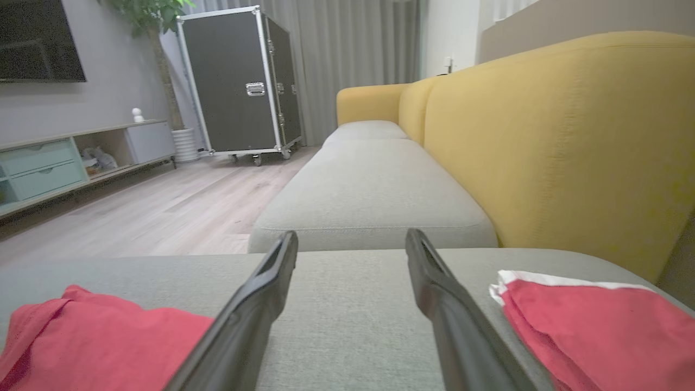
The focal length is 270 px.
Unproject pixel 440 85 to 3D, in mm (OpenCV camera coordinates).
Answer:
(427, -609, 1228)

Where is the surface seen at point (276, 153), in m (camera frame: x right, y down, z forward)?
(-0.781, -0.691, 2.916)

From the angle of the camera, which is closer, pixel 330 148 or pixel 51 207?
pixel 330 148

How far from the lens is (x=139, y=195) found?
2.001m

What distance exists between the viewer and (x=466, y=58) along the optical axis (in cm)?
162.8

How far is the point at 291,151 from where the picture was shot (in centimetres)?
318.0

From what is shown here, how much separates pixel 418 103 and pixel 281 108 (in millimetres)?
1529

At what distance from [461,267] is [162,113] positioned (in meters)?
3.677

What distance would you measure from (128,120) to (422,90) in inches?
109.85

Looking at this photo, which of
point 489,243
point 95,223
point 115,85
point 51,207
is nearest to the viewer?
point 489,243

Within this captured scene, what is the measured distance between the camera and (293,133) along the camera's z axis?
2.961 metres

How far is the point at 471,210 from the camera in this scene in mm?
597

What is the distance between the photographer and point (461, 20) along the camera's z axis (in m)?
1.687

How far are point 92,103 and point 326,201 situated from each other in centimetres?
281.5

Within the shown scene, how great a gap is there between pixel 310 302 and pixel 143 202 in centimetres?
210.7

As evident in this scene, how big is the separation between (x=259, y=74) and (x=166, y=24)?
1182mm

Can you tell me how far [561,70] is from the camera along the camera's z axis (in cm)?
43.5

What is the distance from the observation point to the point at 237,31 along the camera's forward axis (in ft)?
7.078

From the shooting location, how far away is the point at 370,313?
0.897 ft

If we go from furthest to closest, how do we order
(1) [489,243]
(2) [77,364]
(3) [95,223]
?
(3) [95,223] > (1) [489,243] > (2) [77,364]

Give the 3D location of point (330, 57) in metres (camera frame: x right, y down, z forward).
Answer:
(-0.215, -1.920, 3.197)

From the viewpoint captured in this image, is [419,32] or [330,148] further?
[419,32]

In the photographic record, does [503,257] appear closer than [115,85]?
Yes
